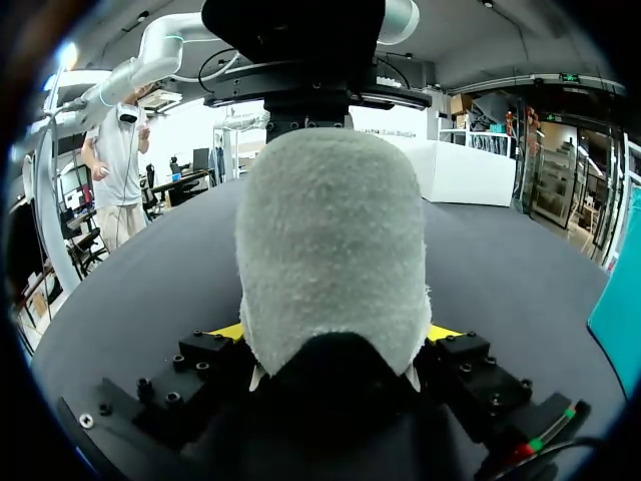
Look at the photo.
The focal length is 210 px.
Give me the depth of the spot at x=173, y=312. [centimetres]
13.8cm.
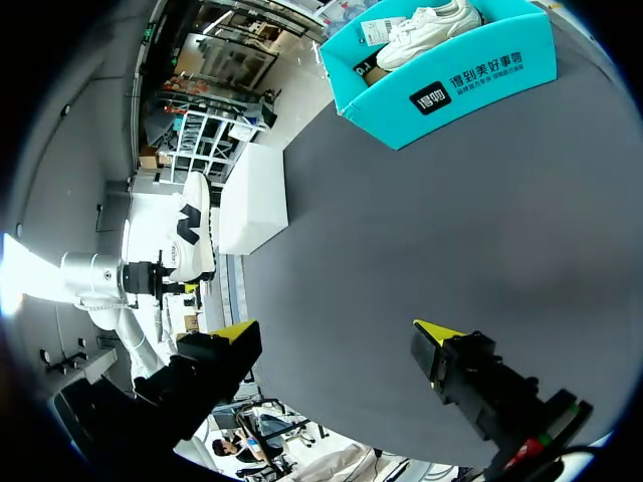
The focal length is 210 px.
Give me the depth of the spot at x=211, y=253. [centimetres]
41.6cm.
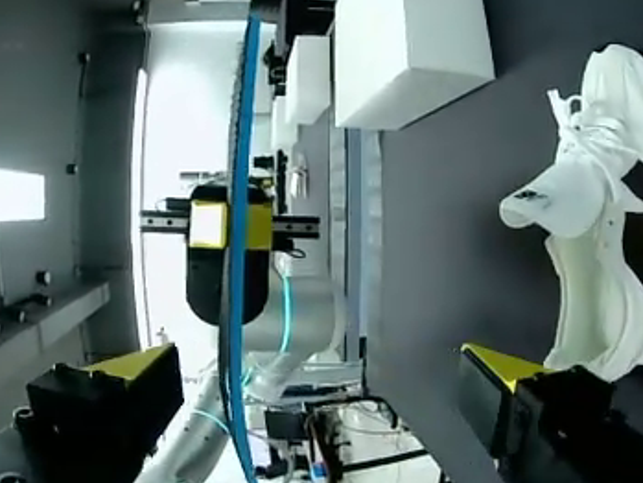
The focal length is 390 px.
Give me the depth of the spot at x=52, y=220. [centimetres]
364.4cm.
